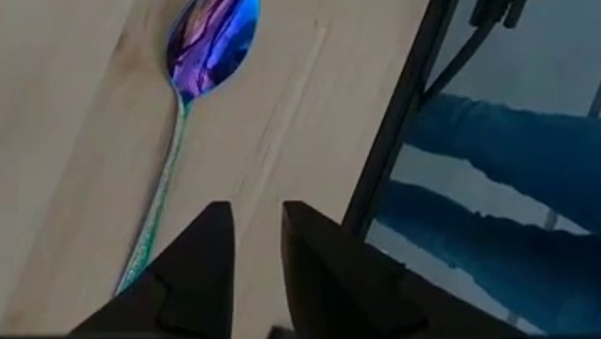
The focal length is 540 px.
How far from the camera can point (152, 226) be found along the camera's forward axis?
0.750 feet

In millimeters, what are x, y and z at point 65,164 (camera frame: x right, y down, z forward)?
(-91, -2, 199)

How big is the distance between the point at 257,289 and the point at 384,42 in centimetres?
14.3

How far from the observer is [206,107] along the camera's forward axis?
232 mm

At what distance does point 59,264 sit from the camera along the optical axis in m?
0.207

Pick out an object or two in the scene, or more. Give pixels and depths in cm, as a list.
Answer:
- purple-headed spoon (211, 15): 20.4 cm

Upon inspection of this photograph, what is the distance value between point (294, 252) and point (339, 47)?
19.3 centimetres

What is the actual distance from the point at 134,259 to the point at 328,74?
0.421ft

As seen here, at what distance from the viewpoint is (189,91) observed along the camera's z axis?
21.5 cm

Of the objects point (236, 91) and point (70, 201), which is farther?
point (236, 91)

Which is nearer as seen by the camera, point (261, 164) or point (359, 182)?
point (261, 164)

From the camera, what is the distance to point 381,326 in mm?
64

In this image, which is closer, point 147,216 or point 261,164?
point 147,216

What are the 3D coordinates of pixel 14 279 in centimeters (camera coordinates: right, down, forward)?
(-11.1, 4.3, 19.7)

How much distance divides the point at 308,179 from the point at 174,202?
2.92 inches

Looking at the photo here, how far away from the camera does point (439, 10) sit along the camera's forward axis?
0.998 ft

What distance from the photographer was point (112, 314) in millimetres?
61

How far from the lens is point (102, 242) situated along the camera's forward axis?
217mm
